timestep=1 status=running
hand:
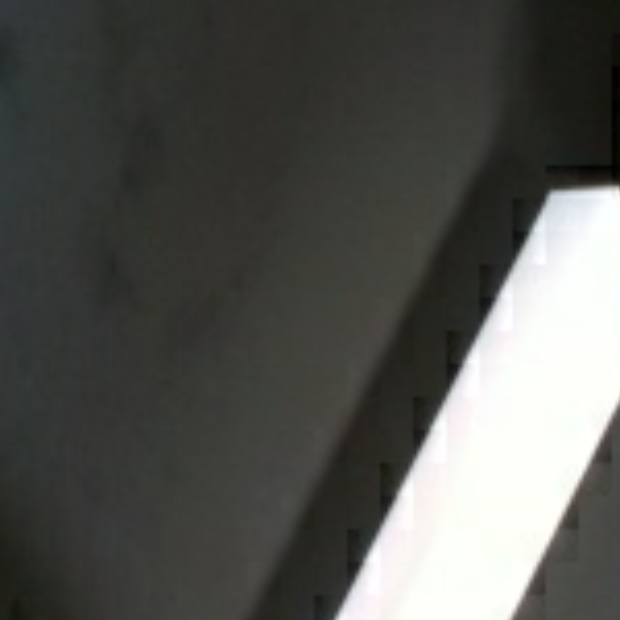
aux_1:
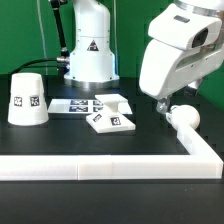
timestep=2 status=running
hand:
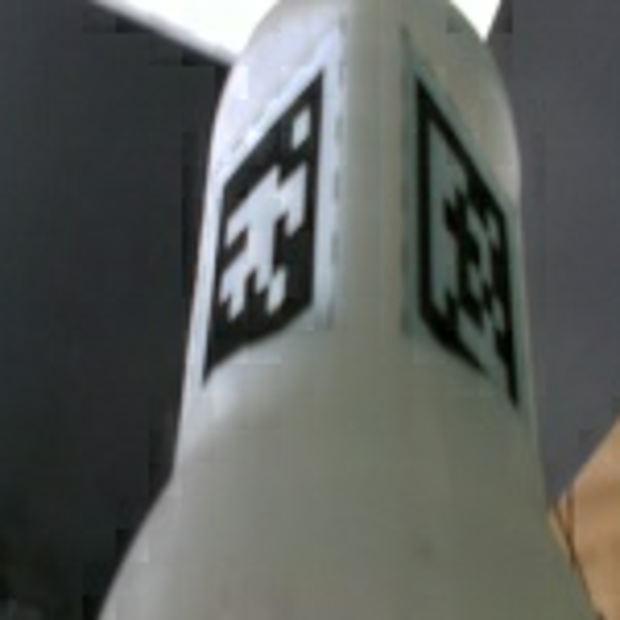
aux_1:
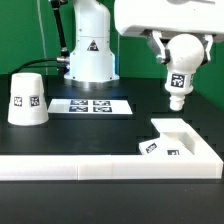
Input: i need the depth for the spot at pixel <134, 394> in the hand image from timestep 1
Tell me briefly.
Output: Maybe 16.8 cm.
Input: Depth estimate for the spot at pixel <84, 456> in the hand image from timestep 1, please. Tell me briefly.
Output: Close to 16.7 cm.
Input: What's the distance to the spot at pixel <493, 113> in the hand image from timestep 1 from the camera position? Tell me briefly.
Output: Looks like 18.2 cm.
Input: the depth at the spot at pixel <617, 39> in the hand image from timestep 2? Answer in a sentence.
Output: The depth is 24.0 cm.
